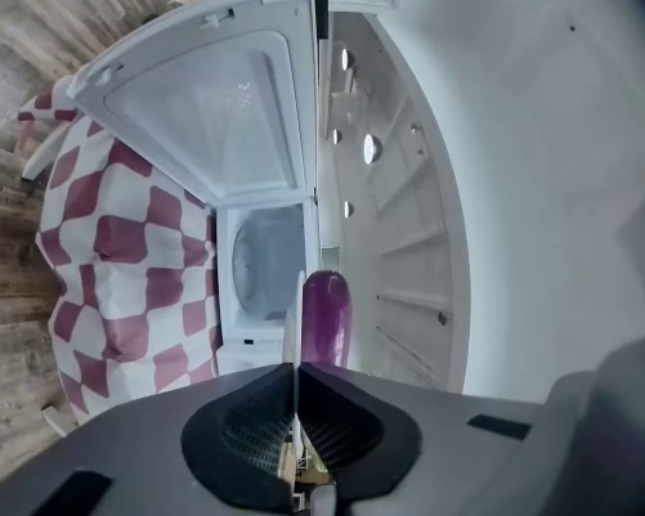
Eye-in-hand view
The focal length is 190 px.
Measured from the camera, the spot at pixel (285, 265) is 67 centimeters away.
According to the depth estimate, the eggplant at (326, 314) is 14 centimeters from the camera.
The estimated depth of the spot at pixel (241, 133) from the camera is 22 centimeters.
